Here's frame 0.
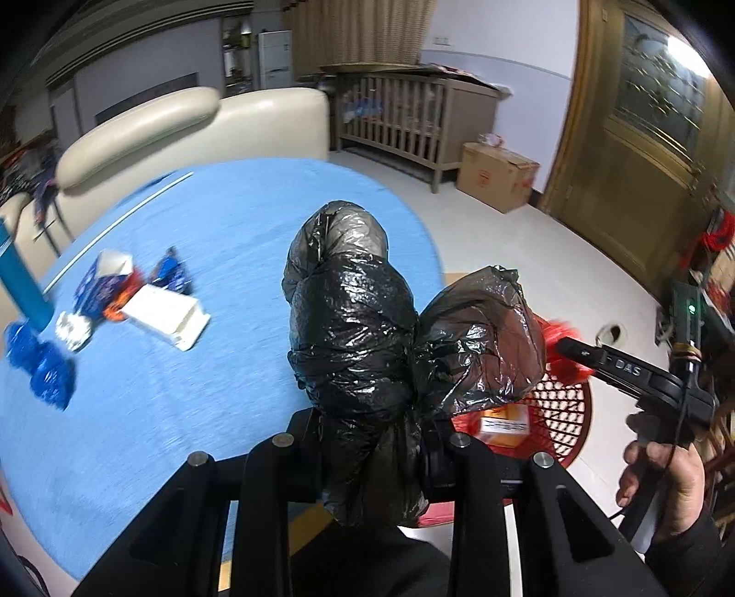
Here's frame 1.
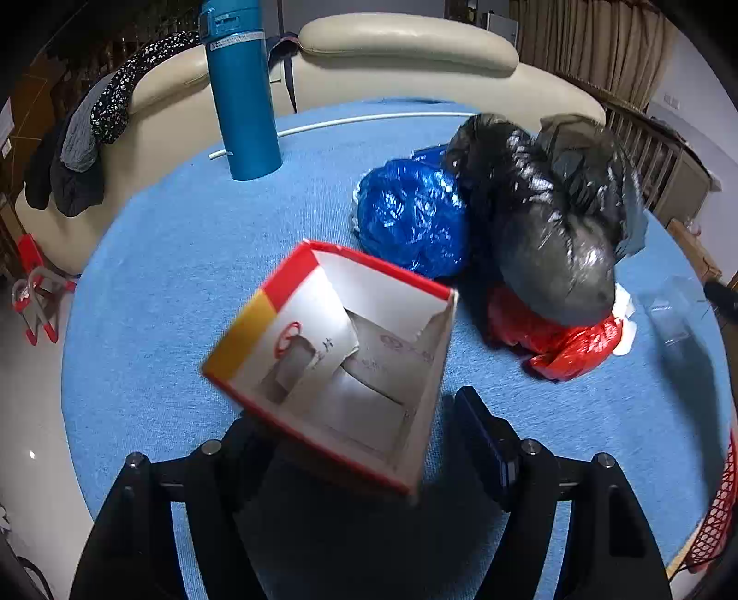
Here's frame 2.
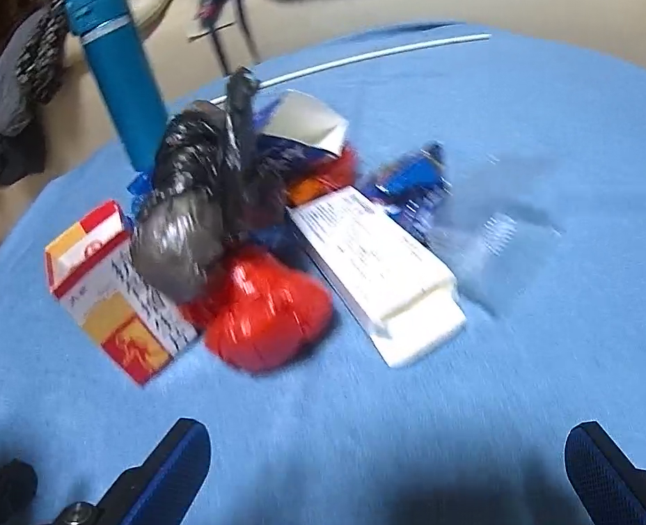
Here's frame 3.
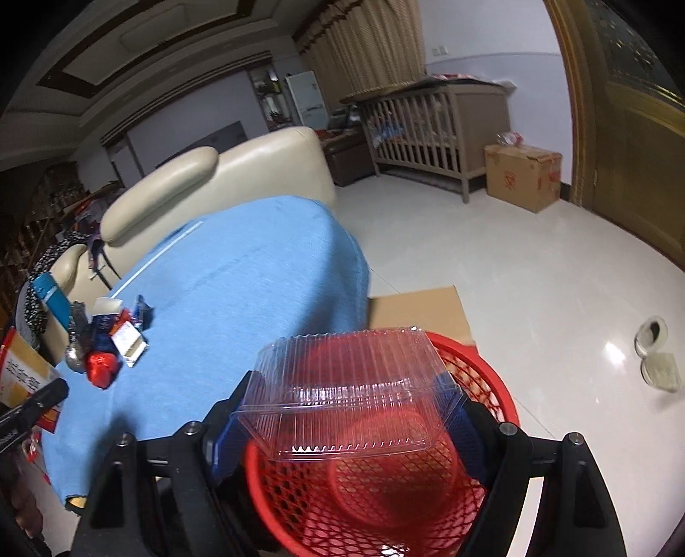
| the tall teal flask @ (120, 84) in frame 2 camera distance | 386 millimetres |
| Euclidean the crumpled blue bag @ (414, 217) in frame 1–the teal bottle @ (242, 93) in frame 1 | 270 millimetres |
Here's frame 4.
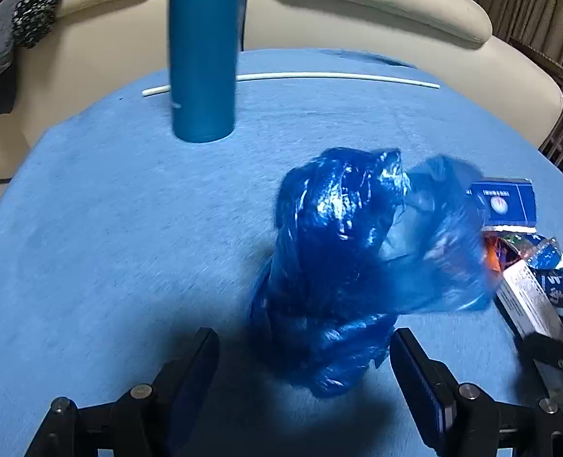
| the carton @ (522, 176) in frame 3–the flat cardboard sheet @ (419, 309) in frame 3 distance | 1535 millimetres |
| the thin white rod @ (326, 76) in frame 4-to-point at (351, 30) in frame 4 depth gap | 94 millimetres |
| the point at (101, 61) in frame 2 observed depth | 365 millimetres |
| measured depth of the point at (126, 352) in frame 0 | 226 millimetres |
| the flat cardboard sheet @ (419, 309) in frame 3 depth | 451 millimetres |
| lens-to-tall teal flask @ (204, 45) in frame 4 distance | 202 millimetres |
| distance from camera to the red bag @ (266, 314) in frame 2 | 179 millimetres |
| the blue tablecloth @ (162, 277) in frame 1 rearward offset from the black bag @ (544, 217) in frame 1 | 100 millimetres |
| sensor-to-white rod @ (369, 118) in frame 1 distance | 418 millimetres |
